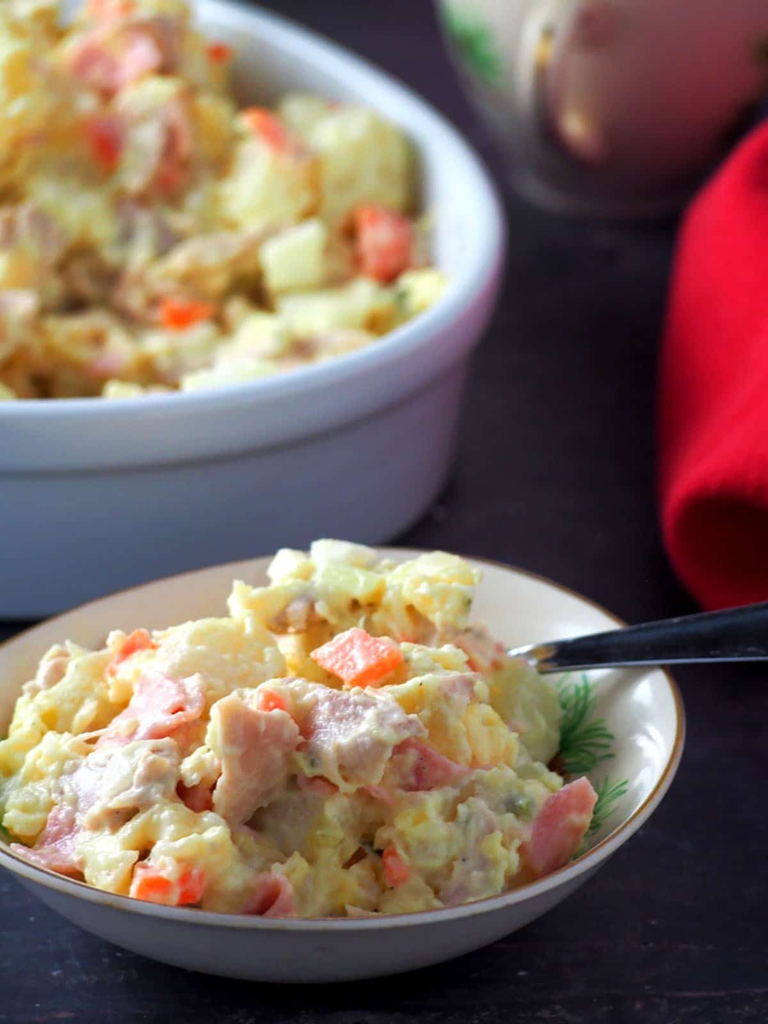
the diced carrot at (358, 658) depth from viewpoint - 15.0 in
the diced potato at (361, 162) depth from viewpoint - 22.9 in
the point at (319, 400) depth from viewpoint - 18.5 in
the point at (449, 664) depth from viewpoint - 15.2 in
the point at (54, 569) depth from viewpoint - 18.7 in
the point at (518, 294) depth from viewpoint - 25.1 in
